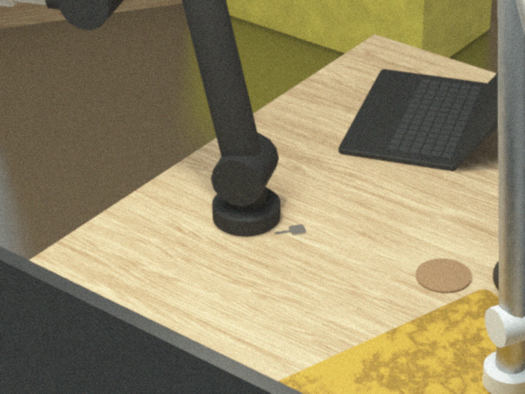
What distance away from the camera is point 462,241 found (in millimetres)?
2338

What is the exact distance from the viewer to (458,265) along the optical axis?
2277 mm

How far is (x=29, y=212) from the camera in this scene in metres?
3.549

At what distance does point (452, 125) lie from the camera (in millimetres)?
2617

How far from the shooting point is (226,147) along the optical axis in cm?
230.1

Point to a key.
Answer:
[294,230]

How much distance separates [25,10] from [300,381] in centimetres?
256.0

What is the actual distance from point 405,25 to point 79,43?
0.956 m

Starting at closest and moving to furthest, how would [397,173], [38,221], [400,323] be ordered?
[400,323]
[397,173]
[38,221]

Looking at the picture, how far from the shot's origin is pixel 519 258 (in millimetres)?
1922

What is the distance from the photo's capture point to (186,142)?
3810mm

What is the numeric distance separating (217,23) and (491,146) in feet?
2.051

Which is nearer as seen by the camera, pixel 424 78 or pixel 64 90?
pixel 424 78

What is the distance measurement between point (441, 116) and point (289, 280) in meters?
0.544

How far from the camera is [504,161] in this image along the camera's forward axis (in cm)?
186.8

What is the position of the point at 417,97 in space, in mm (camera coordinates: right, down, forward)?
(283, -182, 2703)

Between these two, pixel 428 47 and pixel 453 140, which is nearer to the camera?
pixel 453 140

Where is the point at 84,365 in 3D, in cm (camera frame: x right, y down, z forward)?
(-21.3, 20.2, 177.5)
